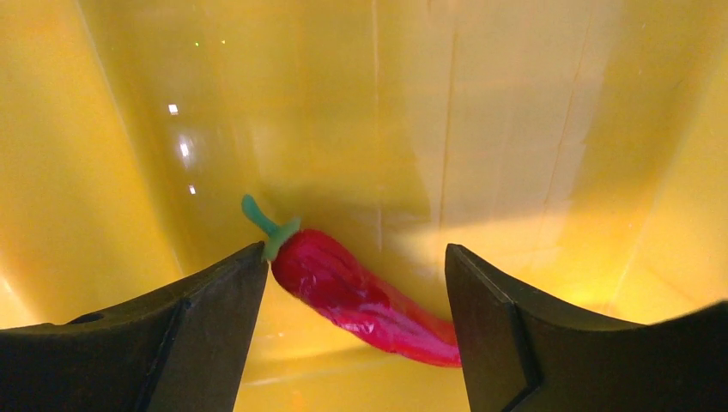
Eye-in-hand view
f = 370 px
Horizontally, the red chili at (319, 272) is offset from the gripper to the left.
